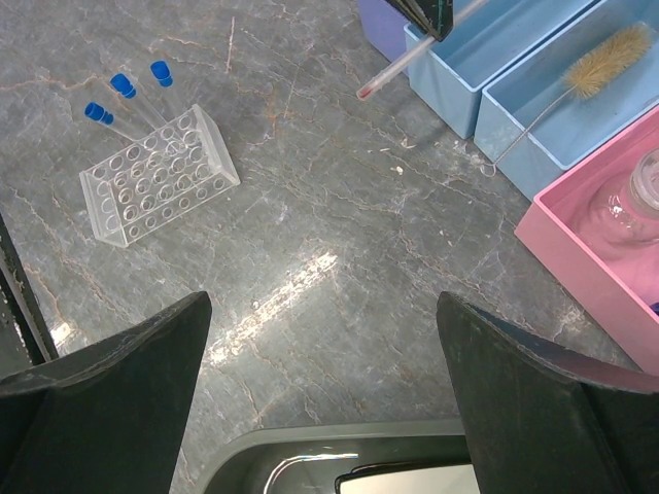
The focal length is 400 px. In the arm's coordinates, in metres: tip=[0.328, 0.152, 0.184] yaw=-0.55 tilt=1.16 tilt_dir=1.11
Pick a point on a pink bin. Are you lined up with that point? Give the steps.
Pink bin: pixel (619, 290)
Where the gripper would land if it went straight down: (374, 336)
Gap right in the picture ≈ 0.142 m
Gap up in the picture ≈ 0.015 m
Picture right, in the arm's axes = (cos(yaw), sin(yaw)) = (cos(-0.55), sin(-0.55)) = (0.853, -0.523)
Picture up, in the arm's axes = (-sin(yaw), cos(yaw)) = (0.523, 0.853)
Move = gap right × picture right + gap up × picture up = 0.142 × (0.853, -0.523) + 0.015 × (0.523, 0.853) = (0.129, -0.061) m
Goal = tip + move = (0.328, 0.152) + (0.129, -0.061) = (0.457, 0.091) m
Length of the move = √(0.129² + (-0.061)²) = 0.143 m
Lined up (within 0.02 m)? 0.143 ≥ 0.02, so no
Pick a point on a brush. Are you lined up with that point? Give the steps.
Brush: pixel (610, 59)
Where the gripper would land if it went straight down: (374, 336)
Gap right in the picture ≈ 0.175 m
Gap up in the picture ≈ 0.176 m
Picture right, in the arm's axes = (cos(yaw), sin(yaw)) = (cos(-0.55), sin(-0.55)) = (0.853, -0.523)
Picture up, in the arm's axes = (-sin(yaw), cos(yaw)) = (0.523, 0.853)
Move = gap right × picture right + gap up × picture up = 0.175 × (0.853, -0.523) + 0.176 × (0.523, 0.853) = (0.241, 0.059) m
Goal = tip + move = (0.328, 0.152) + (0.241, 0.059) = (0.569, 0.211) m
Length of the move = √(0.241² + 0.059²) = 0.248 m
Lined up (within 0.02 m)? 0.248 ≥ 0.02, so no
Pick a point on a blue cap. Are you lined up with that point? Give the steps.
Blue cap: pixel (119, 81)
Where the gripper would land if it went straight down: (374, 336)
Gap right in the picture ≈ -0.182 m
Gap up in the picture ≈ 0.196 m
Picture right, in the arm's axes = (cos(yaw), sin(yaw)) = (cos(-0.55), sin(-0.55)) = (0.853, -0.523)
Picture up, in the arm's axes = (-sin(yaw), cos(yaw)) = (0.523, 0.853)
Move = gap right × picture right + gap up × picture up = -0.182 × (0.853, -0.523) + 0.196 × (0.523, 0.853) = (-0.053, 0.262) m
Goal = tip + move = (0.328, 0.152) + (-0.053, 0.262) = (0.275, 0.414) m
Length of the move = √((-0.053)² + 0.262²) = 0.267 m
Lined up (within 0.02 m)? 0.267 ≥ 0.02, so no
